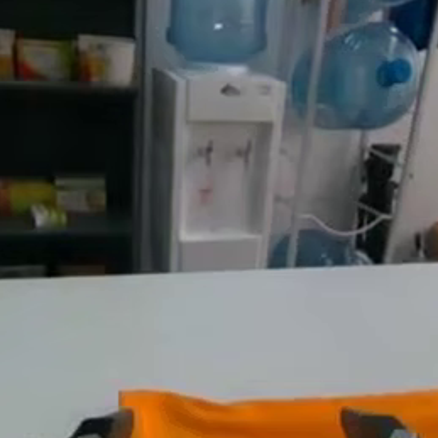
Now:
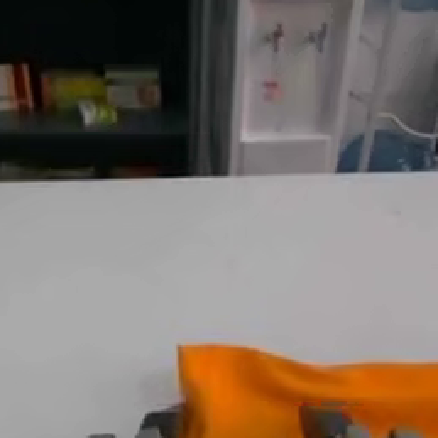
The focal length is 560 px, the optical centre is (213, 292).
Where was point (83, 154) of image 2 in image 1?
[33, 251]
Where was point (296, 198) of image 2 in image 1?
[212, 289]
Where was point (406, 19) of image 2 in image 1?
[320, 136]
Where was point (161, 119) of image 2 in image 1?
[107, 219]
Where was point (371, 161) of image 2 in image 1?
[297, 257]
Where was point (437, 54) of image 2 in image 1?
[349, 165]
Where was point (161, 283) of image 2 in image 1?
[107, 353]
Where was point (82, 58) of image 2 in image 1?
[34, 167]
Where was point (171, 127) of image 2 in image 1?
[117, 226]
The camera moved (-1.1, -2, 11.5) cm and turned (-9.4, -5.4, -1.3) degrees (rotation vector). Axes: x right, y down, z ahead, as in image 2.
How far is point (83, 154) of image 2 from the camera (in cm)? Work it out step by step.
In image 1: (33, 251)
Lens distortion: small
Corrected for the turn = (33, 251) rotated by (9.4, 5.4, 1.3) degrees = (88, 155)
Parallax in x = 88 - 83 = 5 px, too small to triangulate
Depth ≈ 166.2 cm
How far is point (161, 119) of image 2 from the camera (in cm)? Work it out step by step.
In image 1: (107, 219)
Lens distortion: small
Corrected for the turn = (107, 219) rotated by (9.4, 5.4, 1.3) degrees = (161, 122)
Parallax in y = 122 - 119 = 3 px, too small to triangulate
Depth ≈ 146.7 cm
